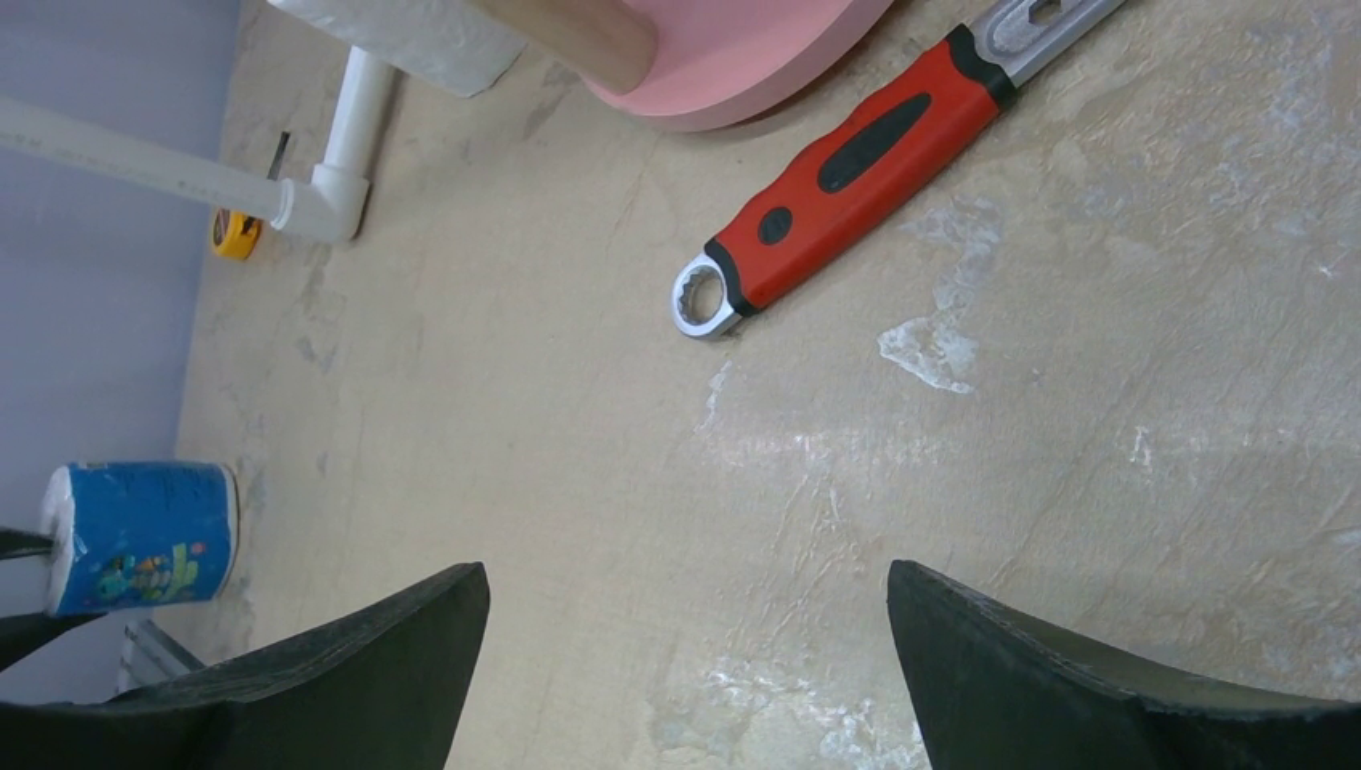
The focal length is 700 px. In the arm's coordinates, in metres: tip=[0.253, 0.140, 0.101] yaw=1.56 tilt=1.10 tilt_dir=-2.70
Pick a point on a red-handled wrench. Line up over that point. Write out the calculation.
Red-handled wrench: pixel (862, 169)
Spot straight below the gripper: (879, 552)
Offset right in the picture ≈ 0.011 m (measured in the arm's xy plane; from this camera angle, the point appears left of the landing spot)
Offset up in the picture ≈ 0.117 m
Picture right, in the arm's axes = (cos(yaw), sin(yaw)) = (cos(1.56), sin(1.56)) = (0.011, 1.000)
Picture up, in the arm's axes = (-sin(yaw), cos(yaw)) = (-1.000, 0.011)
Move = offset right × picture right + offset up × picture up = 0.011 × (0.011, 1.000) + 0.117 × (-1.000, 0.011) = (-0.117, 0.012) m
Target = tip + move = (0.253, 0.140) + (-0.117, 0.012) = (0.136, 0.152) m
Distance to move = √((-0.117)² + 0.012²) = 0.118 m
Lined up before moving (within 0.02 m)? 0.118 ≥ 0.02, so no
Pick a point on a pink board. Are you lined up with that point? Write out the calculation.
Pink board: pixel (743, 48)
Spot straight below the gripper: (879, 552)
Offset right in the picture ≈ -0.022 m
Offset up in the picture ≈ 0.168 m
Picture right, in the arm's axes = (cos(yaw), sin(yaw)) = (cos(1.56), sin(1.56)) = (0.011, 1.000)
Picture up, in the arm's axes = (-sin(yaw), cos(yaw)) = (-1.000, 0.011)
Move = offset right × picture right + offset up × picture up = -0.022 × (0.011, 1.000) + 0.168 × (-1.000, 0.011) = (-0.168, -0.020) m
Target = tip + move = (0.253, 0.140) + (-0.168, -0.020) = (0.085, 0.120) m
Distance to move = √((-0.168)² + (-0.020)²) = 0.169 m
Lined up (within 0.02 m)? 0.169 ≥ 0.02, so no
